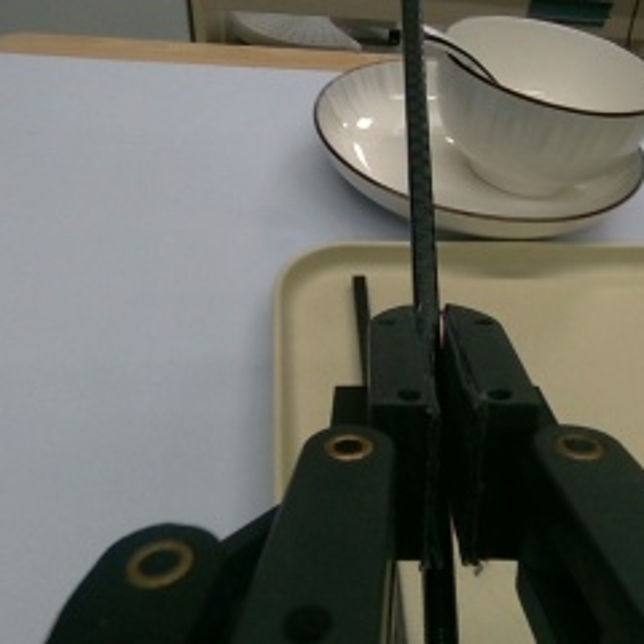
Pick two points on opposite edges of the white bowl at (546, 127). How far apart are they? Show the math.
Real size ≈ 9.9 cm
Edge pixels: (437, 78), (640, 140)
Size in the image = √((640 - 437)² + (140 - 78)²) = 212 px
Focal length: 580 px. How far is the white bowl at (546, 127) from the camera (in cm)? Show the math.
Depth = focal length · real size / size in the image = 580 · 9.9 / 212 = 27.1 cm
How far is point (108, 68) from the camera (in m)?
0.392
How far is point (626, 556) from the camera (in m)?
0.053
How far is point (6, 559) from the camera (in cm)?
16.3
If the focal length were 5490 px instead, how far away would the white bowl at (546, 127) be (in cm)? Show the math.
Depth = focal length · real size / size in the image = 5490 · 9.9 / 212 = 256.4 cm
